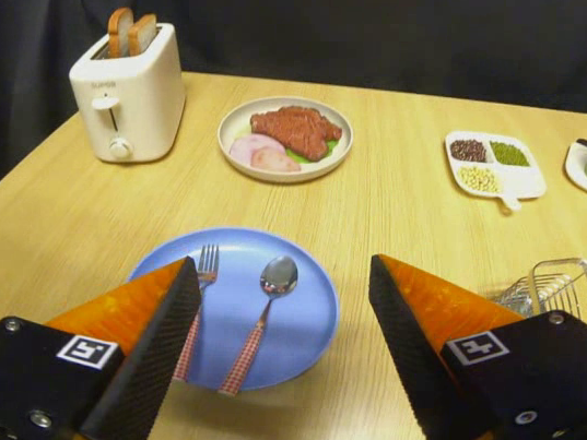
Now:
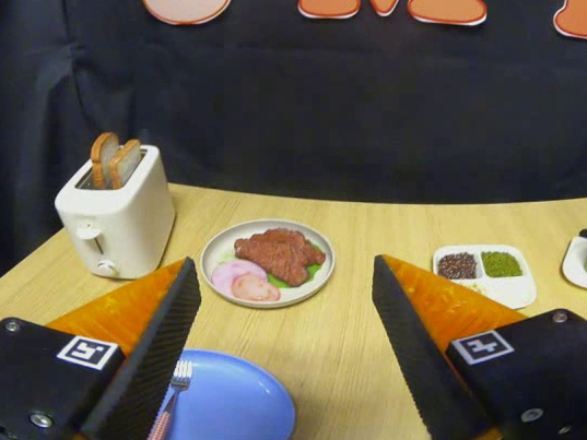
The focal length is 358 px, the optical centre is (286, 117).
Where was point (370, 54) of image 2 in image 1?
out of view
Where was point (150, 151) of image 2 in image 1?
[165, 27]
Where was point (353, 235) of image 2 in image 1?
[367, 116]
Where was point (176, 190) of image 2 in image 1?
[184, 76]
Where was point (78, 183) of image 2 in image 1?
[93, 56]
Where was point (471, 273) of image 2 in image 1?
[482, 158]
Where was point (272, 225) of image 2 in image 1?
[287, 102]
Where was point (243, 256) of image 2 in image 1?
[260, 130]
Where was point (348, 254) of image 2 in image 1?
[363, 134]
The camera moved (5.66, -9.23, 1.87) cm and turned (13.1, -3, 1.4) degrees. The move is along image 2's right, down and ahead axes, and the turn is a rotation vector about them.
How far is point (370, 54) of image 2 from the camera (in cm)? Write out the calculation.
In image 1: out of view, so can't triangulate
Estimated depth ≈ 66.0 cm
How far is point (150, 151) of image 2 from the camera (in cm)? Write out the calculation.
In image 1: (165, 27)
Lens distortion: too large to triangulate
Estimated depth ≈ 56.3 cm
